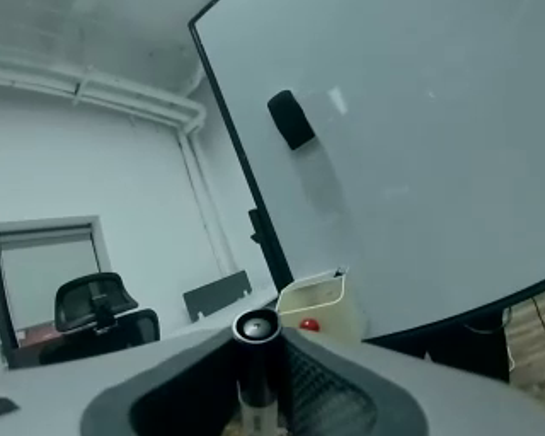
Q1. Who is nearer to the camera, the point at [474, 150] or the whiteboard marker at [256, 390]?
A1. The whiteboard marker at [256, 390] is the nearer one.

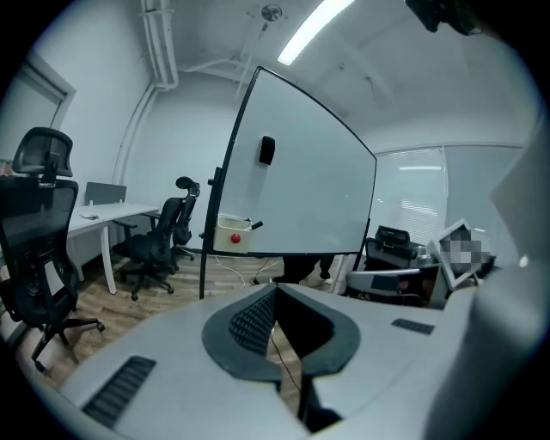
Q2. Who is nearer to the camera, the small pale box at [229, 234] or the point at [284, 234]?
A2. The small pale box at [229, 234] is the nearer one.

